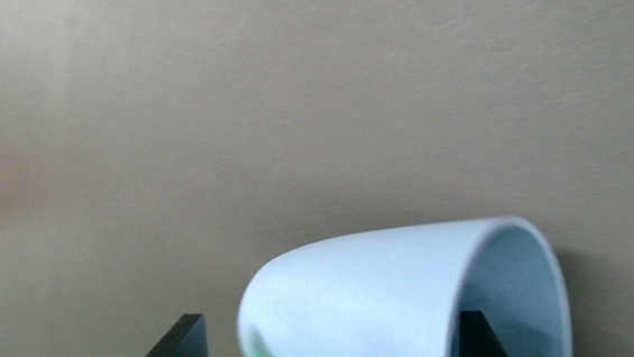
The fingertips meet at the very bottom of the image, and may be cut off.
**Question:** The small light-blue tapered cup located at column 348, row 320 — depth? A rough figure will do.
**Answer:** 5 inches.

